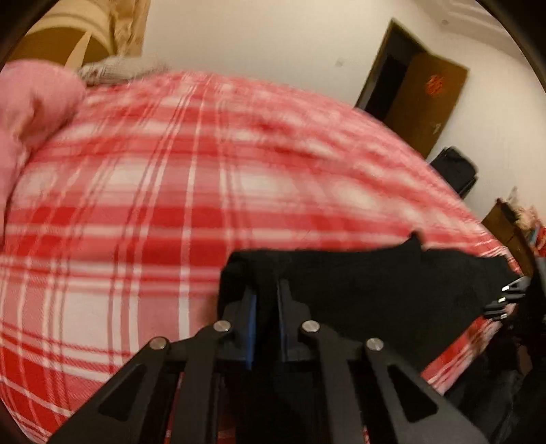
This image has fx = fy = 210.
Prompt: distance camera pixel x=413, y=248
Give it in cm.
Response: Roughly 22.9 centimeters.

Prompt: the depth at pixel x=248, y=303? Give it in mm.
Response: It's roughly 99 millimeters from the lens.

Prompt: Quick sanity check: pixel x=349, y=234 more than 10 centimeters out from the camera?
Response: Yes.

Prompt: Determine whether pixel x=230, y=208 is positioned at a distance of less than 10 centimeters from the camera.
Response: No.

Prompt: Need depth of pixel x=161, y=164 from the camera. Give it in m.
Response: Roughly 0.234 meters.

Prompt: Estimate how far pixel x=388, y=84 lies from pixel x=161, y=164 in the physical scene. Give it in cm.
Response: Around 389.5 centimeters.

